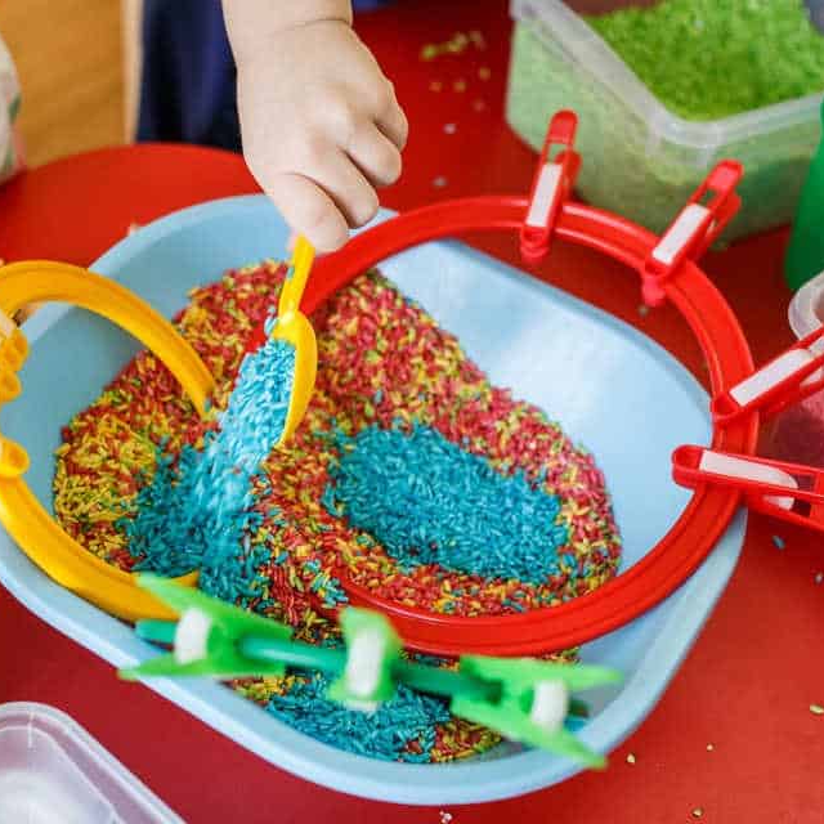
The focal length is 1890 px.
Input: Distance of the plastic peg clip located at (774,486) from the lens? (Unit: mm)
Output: 776
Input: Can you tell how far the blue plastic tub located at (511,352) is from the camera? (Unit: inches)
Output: 34.7
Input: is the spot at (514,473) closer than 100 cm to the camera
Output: yes
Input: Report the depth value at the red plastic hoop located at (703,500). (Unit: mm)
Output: 785
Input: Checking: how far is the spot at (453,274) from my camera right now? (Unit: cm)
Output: 88.4
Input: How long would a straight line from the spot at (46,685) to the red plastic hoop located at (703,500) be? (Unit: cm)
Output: 28.4
